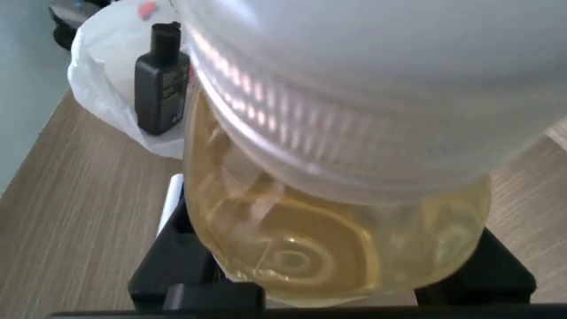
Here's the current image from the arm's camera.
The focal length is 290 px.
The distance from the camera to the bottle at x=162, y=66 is 33.2 cm.
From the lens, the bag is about 36.9 cm away.
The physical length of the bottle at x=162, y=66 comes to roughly 13.2 cm.
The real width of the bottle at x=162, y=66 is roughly 6.0 cm.
